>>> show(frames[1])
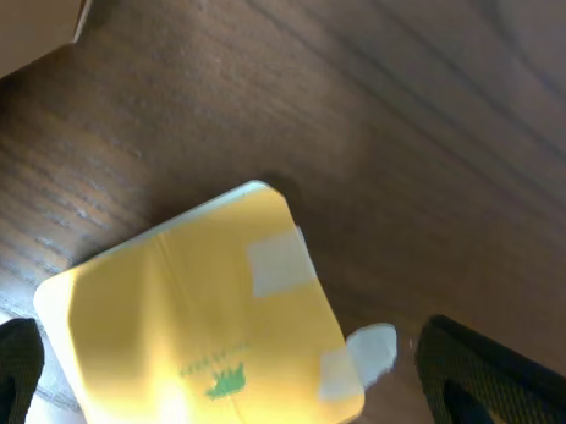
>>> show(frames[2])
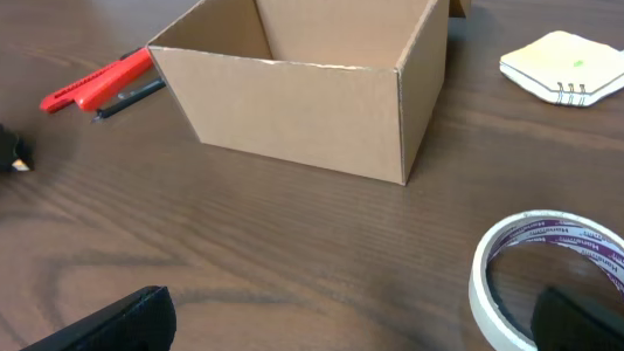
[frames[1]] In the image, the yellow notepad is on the left.
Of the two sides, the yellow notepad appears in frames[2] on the right.
